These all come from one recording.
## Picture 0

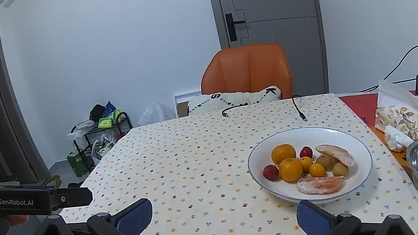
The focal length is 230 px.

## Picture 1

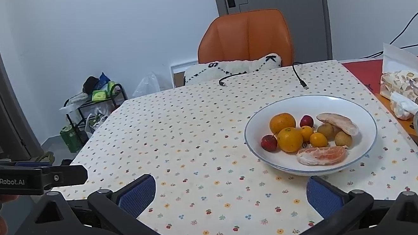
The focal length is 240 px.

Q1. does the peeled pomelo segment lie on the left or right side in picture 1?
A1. Right

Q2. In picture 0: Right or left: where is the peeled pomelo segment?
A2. Right

